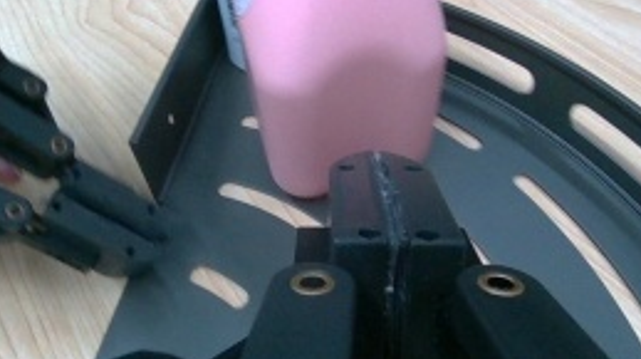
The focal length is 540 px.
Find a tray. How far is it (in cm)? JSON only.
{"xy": [518, 134], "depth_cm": 23.7}
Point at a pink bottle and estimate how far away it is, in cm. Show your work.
Pixel: (342, 40)
Edges: (243, 38), (444, 38)
Apparent span = 444 − 243 = 201 px
Real span ≈ 6.5 cm
Depth = focal length × real span ÷ apparent span = 540 × 6.5 ÷ 201 = 17.5 cm
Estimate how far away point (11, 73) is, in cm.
17.3
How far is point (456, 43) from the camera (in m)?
0.283
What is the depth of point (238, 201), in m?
0.221
